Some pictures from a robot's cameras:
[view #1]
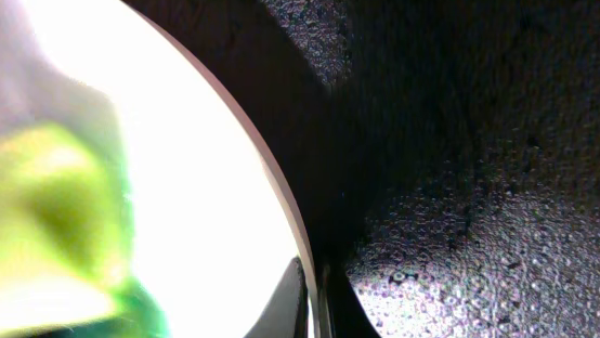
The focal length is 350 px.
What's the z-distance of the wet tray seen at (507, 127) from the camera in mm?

Approx. 74 millimeters.

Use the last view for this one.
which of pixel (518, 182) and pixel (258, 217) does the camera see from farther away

Pixel (258, 217).

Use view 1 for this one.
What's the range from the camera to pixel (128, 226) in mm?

Approx. 119 millimeters.

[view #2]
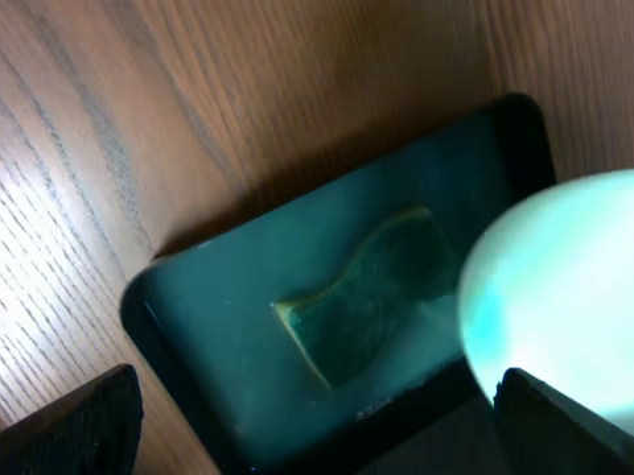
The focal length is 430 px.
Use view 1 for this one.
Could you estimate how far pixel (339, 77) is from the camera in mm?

Approx. 82 millimeters.

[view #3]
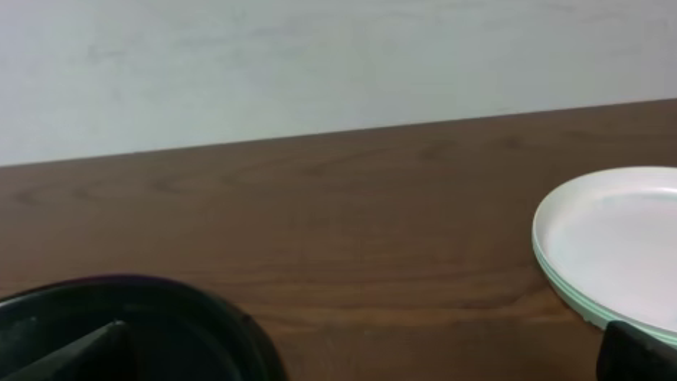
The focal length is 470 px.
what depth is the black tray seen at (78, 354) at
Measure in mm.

Approx. 80 millimeters.

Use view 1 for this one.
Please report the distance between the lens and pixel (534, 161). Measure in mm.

Approx. 75 millimeters.

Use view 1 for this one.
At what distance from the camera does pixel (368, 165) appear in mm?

Approx. 87 millimeters.

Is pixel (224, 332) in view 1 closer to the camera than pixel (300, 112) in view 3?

Yes.

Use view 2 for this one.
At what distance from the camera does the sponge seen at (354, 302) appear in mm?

Approx. 296 millimeters.

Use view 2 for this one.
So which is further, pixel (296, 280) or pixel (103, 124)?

Pixel (296, 280).

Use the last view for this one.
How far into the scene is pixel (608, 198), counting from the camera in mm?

Approx. 367 millimeters.

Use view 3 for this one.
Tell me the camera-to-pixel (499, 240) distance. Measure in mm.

Approx. 370 millimeters.

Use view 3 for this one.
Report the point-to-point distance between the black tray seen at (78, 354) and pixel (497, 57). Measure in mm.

Approx. 543 millimeters.

